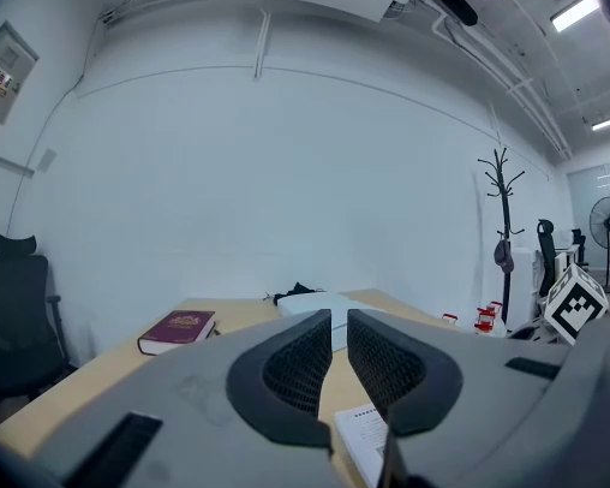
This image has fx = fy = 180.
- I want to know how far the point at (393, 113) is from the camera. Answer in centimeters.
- 96.7 centimeters
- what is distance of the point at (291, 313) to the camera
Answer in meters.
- 0.566 meters
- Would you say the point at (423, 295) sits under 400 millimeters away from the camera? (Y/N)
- N
